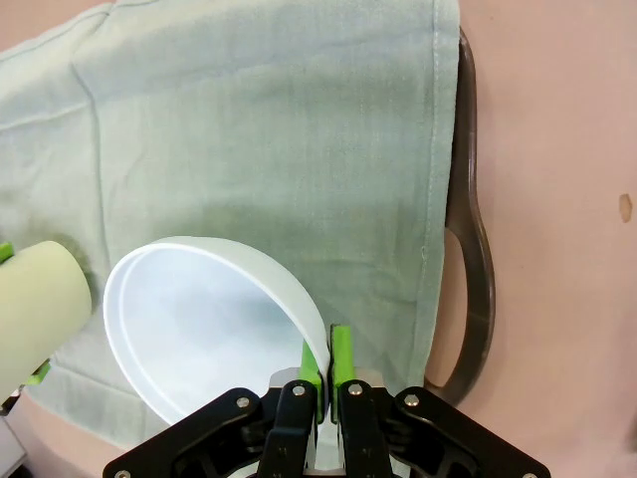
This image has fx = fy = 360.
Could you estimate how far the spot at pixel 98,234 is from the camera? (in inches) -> The depth is 8.9 in.
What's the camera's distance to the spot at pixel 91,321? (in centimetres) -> That's 24.8 cm.
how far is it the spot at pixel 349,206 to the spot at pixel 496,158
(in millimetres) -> It comes to 72 mm.
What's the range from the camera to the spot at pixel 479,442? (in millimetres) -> 79 mm or so.
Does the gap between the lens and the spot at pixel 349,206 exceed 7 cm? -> Yes
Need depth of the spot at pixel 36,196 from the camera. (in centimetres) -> Its depth is about 23.4 cm.
